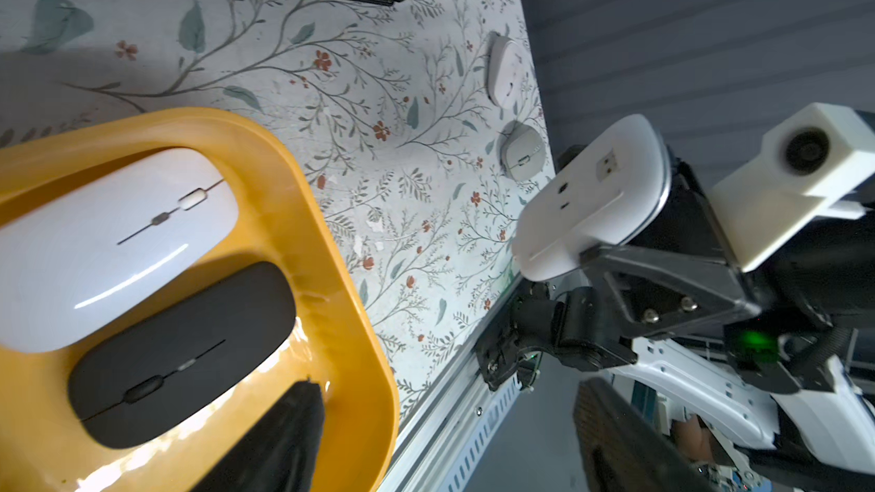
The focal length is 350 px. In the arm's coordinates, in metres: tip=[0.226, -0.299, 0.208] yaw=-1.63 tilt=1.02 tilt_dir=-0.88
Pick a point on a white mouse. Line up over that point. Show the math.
White mouse: at (91, 242)
Going straight down, the gripper lands at: (224, 322)
Offset right in the image ≈ -0.059 m
Offset up in the image ≈ 0.042 m
Image right, in the arm's axes = (cos(yaw), sin(yaw)) = (cos(-1.63), sin(-1.63)) = (-0.059, -0.998)
Image up, in the arm's axes = (-sin(yaw), cos(yaw)) = (0.998, -0.059)
Move = offset right × image right + offset up × image up = -0.059 × (-0.059, -0.998) + 0.042 × (0.998, -0.059) = (0.045, 0.056) m
New position = tip + move = (0.226, -0.299) + (0.045, 0.056) = (0.271, -0.243) m
Length of the move = √(0.045² + 0.056²) = 0.072 m
Lined up before moving (within 0.02 m)? 0.072 ≥ 0.02, so no
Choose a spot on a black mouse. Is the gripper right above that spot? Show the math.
Black mouse: at (183, 351)
Going straight down, the gripper lands at: (224, 322)
Offset right in the image ≈ -0.018 m
Offset up in the image ≈ -0.010 m
Image right, in the arm's axes = (cos(yaw), sin(yaw)) = (cos(-1.63), sin(-1.63)) = (-0.059, -0.998)
Image up, in the arm's axes = (-sin(yaw), cos(yaw)) = (0.998, -0.059)
Move = offset right × image right + offset up × image up = -0.018 × (-0.059, -0.998) + (-0.010) × (0.998, -0.059) = (-0.009, 0.019) m
New position = tip + move = (0.226, -0.299) + (-0.009, 0.019) = (0.217, -0.280) m
Length of the move = √((-0.009)² + 0.019²) = 0.021 m
Lined up (within 0.02 m)? 0.021 ≥ 0.02, so no
